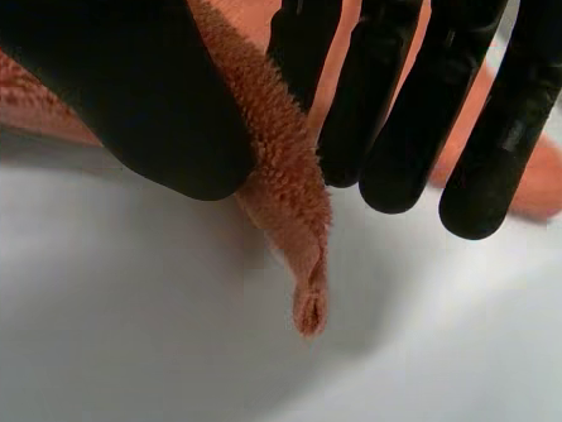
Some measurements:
How far does the spot at pixel (454,351) lie from the point of view of this shot? A rough figure will do. Say it as you would aloud.
sixteen centimetres
Estimate the distance that separates the spot at pixel (81,292) and the spot at pixel (43,159). A rough figure will do. Say it as you would aloud.
four centimetres
Find the distance between the spot at pixel (81,292) and the camera. A rough figure will do. Say it as you would aloud.
eleven centimetres
What is the distance between the camera and the spot at pixel (56,257)? A rough figure will do. Say it as you would aloud.
eleven centimetres
camera-to-spot at pixel (360,312) minus camera-to-spot at pixel (43,159)? A rough figure will do. Say it as you would aloud.
three centimetres
How far away from the viewer does the spot at pixel (498,259) sit? A rough figure will do. Say it as you would aloud.
twenty-one centimetres
Report the point-to-point distance between the spot at pixel (555,209) and the spot at pixel (454,351). A rough figure will do. Say it as you would aloud.
fourteen centimetres
Work out how far the spot at pixel (555,209) is from the camera's viewpoint. A rough figure will do. Say it as you would aloud.
twenty-five centimetres
